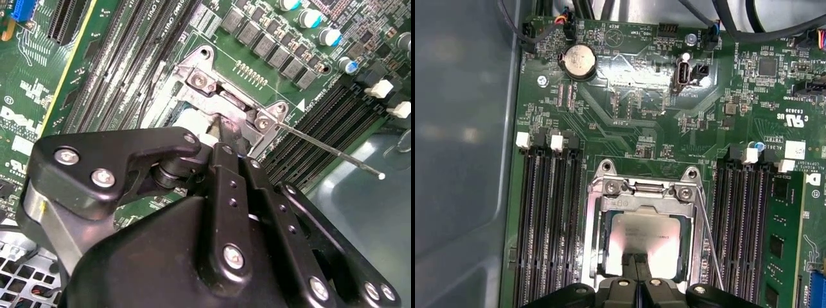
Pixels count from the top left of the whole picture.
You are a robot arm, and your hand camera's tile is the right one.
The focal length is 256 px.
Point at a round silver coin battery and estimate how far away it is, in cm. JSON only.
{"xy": [576, 59], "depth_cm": 16.2}
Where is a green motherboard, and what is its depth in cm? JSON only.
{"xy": [627, 122], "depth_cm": 16.7}
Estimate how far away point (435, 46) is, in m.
0.099
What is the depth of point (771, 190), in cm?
15.8
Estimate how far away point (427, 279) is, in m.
0.105
